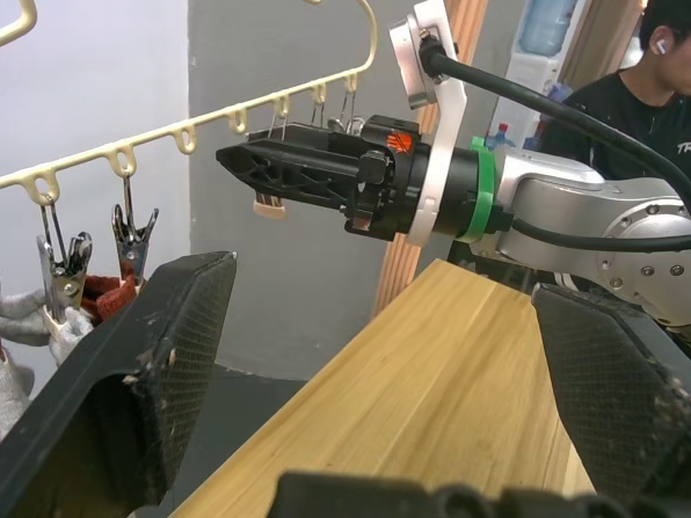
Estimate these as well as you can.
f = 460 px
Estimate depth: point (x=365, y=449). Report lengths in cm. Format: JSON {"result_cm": 37.4}
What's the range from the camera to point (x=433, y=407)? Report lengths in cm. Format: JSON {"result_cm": 41.9}
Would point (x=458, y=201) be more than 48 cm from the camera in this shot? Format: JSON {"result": false}
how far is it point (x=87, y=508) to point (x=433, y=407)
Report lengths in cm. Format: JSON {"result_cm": 39.2}
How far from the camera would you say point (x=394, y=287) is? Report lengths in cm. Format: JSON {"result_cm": 61.9}
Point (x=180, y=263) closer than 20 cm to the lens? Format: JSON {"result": true}
